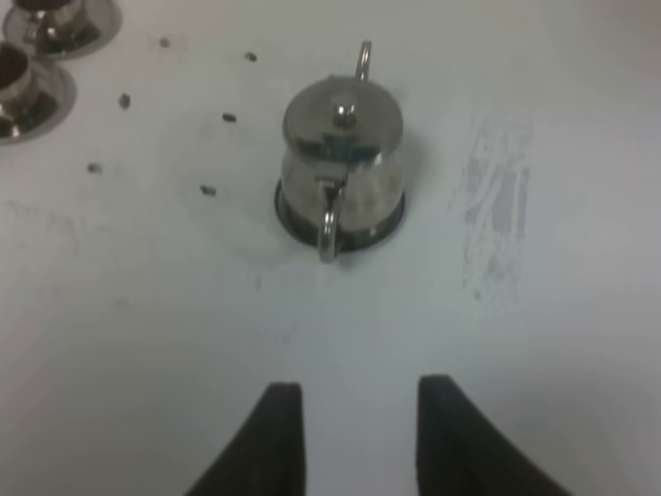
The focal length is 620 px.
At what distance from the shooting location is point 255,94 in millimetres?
508

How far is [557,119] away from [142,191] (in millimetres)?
326

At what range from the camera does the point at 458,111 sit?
1.642 feet

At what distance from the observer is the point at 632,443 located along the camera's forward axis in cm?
36.3

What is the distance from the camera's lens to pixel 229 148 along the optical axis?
1.572 feet

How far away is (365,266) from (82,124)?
252mm

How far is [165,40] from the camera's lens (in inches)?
21.24

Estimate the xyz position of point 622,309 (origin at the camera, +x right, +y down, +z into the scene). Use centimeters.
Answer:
(19.1, 3.7, 40.9)

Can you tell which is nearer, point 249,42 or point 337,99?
point 337,99

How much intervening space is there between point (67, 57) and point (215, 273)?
9.78 inches

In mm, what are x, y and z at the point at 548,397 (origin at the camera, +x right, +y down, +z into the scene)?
(132, 87, 378)

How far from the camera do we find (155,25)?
0.549 m

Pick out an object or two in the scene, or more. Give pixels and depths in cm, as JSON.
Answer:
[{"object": "teapot", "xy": [340, 155], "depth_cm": 35.1}]

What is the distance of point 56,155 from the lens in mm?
474

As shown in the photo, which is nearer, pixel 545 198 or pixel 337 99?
pixel 337 99

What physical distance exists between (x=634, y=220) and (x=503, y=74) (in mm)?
163

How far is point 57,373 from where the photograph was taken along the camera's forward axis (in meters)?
0.385

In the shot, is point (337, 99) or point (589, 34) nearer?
point (337, 99)
